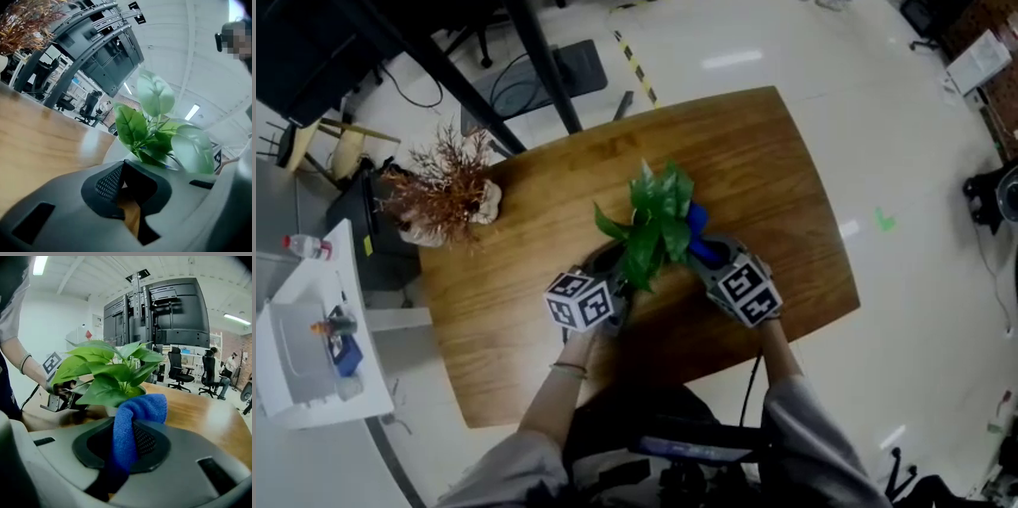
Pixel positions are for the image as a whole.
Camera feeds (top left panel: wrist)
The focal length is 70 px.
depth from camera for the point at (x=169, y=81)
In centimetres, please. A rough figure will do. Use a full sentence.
In this image, the depth of the point at (x=169, y=81) is roughly 213 centimetres.
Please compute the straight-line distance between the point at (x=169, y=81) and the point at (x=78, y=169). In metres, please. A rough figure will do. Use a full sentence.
The distance of the point at (x=169, y=81) from the point at (x=78, y=169) is about 3.02 metres.
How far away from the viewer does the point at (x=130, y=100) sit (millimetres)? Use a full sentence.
Looking through the camera, the point at (x=130, y=100) is about 4441 millimetres away.
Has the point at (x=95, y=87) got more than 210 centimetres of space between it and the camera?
Yes.
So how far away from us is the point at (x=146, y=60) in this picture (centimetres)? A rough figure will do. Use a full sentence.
Along the camera's viewing axis, the point at (x=146, y=60) is 191 centimetres out.
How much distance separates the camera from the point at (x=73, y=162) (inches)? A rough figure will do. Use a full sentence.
The camera sees the point at (x=73, y=162) at a depth of 5 inches.
